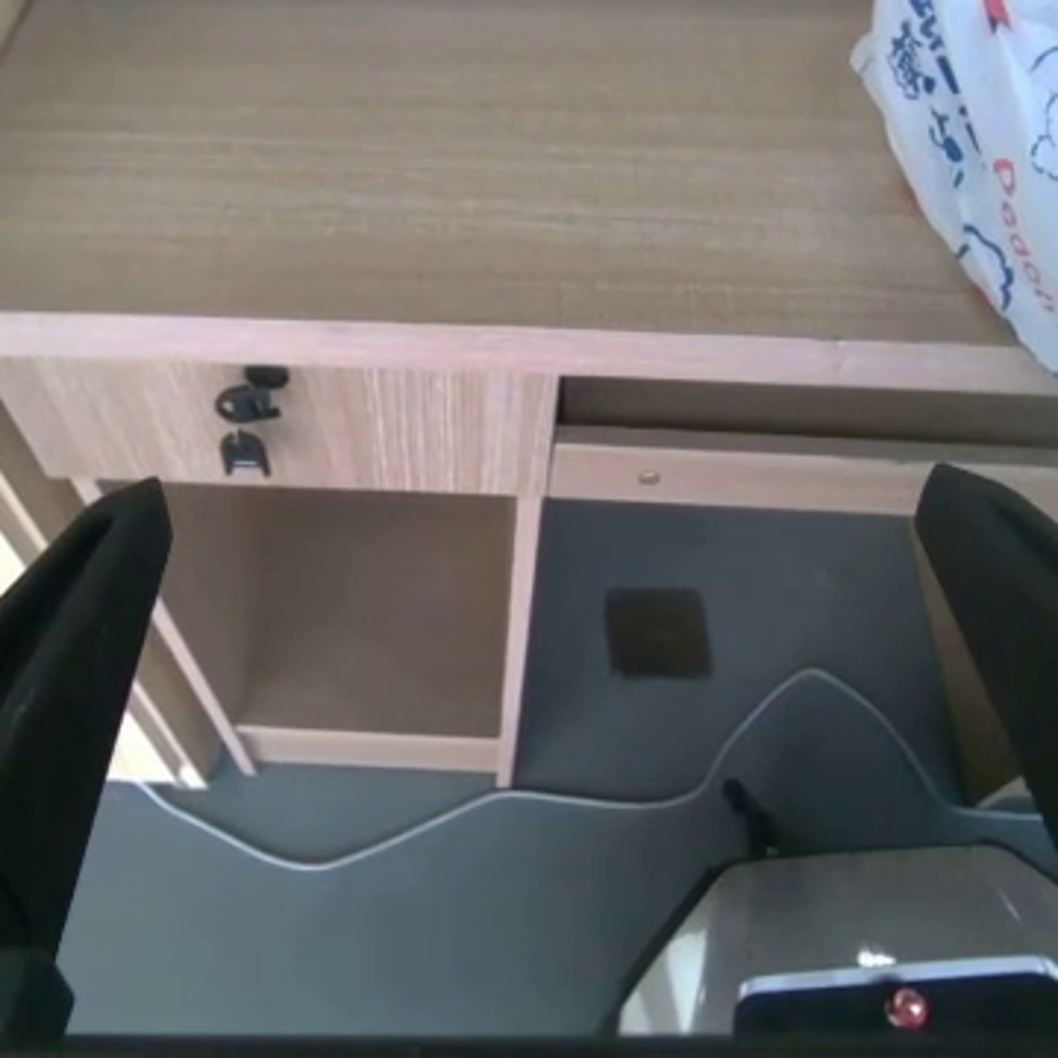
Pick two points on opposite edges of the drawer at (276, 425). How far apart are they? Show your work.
Physical size ≈ 28.2 cm
Opposite edges: (14, 416), (551, 436)
Size in pixels = √((551 − 14)² + (436 − 416)²) = 537 px
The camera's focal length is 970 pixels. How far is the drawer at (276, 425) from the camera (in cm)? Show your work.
Depth = focal length × physical size / size in pixels = 970 × 28.2 / 537 = 50.9 cm
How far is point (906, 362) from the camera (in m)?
0.426
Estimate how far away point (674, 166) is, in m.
0.482
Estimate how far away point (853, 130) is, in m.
0.498
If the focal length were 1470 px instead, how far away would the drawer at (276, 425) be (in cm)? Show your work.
Depth = focal length × physical size / size in pixels = 1470 × 28.2 / 537 = 77.2 cm
